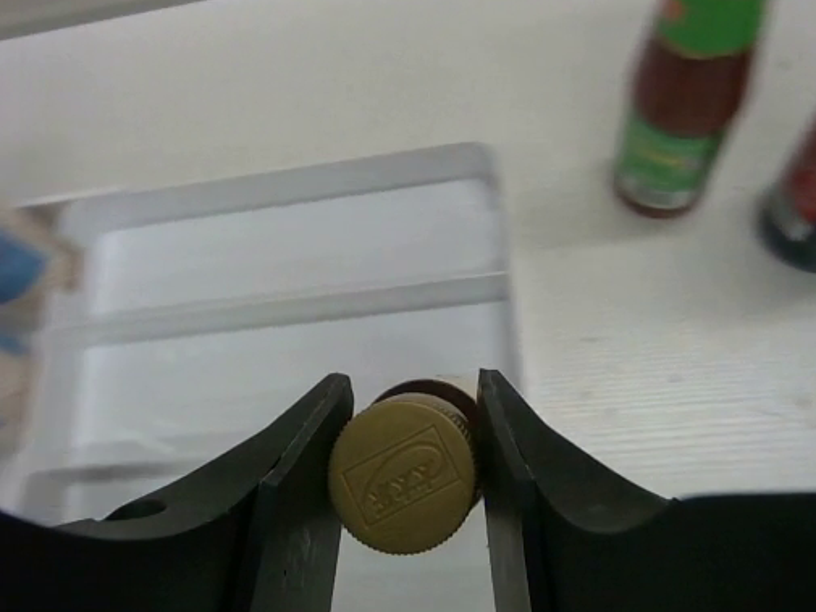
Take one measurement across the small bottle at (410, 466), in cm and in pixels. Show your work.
True span ~ 2.6 cm
Endpoints: (328, 464), (477, 469)
Span in pixels = sqrt((477 - 328)**2 + (469 - 464)**2) = 149 px
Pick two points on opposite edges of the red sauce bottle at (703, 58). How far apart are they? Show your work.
True span ~ 4.3 cm
Endpoints: (645, 41), (750, 73)
Span in pixels = sqrt((750 - 645)**2 + (73 - 41)**2) = 110 px
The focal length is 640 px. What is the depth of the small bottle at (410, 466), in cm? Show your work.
Distance from the camera = focal length * true span / span in pixels = 640 * 2.6 / 149 = 11.2 cm
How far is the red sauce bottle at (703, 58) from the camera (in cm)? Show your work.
Distance from the camera = focal length * true span / span in pixels = 640 * 4.3 / 110 = 25.0 cm
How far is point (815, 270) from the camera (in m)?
0.329
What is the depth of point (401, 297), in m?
0.361
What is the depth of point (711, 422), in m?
0.318
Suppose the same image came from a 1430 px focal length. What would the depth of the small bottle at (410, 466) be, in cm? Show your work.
Distance from the camera = focal length * true span / span in pixels = 1430 * 2.6 / 149 = 25.0 cm
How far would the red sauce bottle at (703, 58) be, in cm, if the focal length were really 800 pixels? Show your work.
Distance from the camera = focal length * true span / span in pixels = 800 * 4.3 / 110 = 31.3 cm
